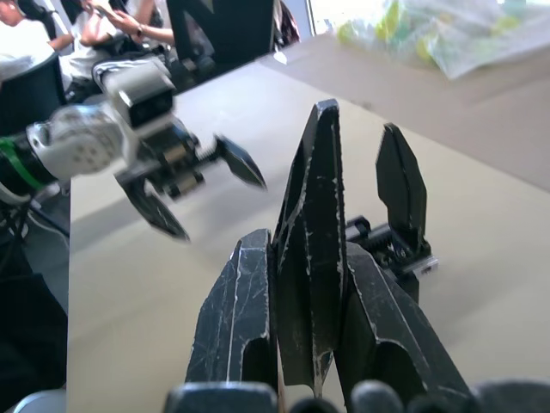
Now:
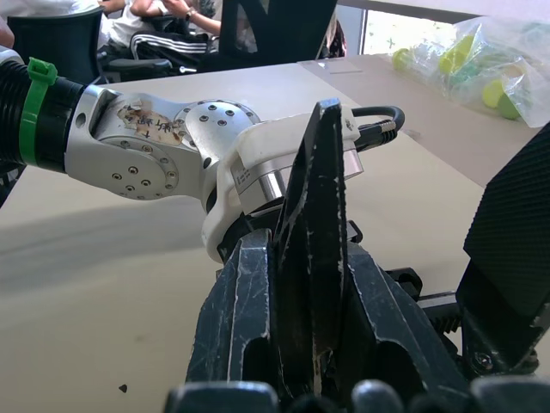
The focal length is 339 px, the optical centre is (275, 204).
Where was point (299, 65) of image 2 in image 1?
[258, 64]
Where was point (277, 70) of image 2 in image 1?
[240, 73]
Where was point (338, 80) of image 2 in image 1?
[294, 69]
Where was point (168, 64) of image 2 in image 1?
hidden
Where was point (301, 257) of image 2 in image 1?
on the gripper
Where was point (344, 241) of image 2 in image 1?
on the gripper
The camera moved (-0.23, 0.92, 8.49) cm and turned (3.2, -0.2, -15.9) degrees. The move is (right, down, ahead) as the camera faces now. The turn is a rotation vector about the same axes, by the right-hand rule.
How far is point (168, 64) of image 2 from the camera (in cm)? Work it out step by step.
Match in image 1: hidden, so can't triangulate
Depth ≈ 110.8 cm
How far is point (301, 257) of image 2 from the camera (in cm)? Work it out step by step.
Match in image 1: it moves with the camera, so can't triangulate
Depth ≈ 6.8 cm
